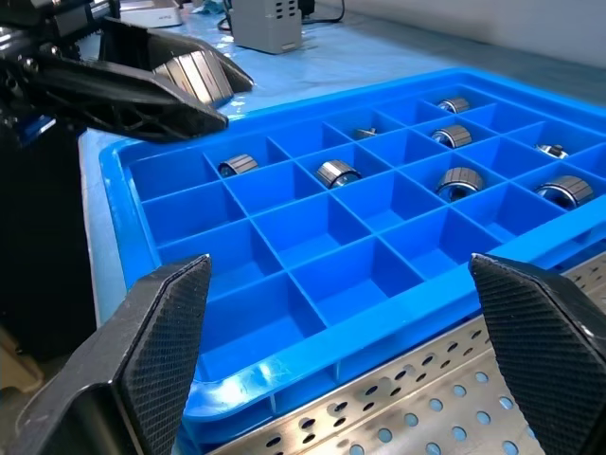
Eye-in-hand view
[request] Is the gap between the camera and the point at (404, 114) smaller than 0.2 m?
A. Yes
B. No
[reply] B
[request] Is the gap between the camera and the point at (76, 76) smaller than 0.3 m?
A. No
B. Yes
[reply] B
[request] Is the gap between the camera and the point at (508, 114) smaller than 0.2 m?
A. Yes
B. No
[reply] B
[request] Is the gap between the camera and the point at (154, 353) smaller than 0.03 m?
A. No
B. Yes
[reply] A
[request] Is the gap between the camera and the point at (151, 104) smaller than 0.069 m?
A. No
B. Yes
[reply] A
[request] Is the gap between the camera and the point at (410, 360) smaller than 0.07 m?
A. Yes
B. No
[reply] B
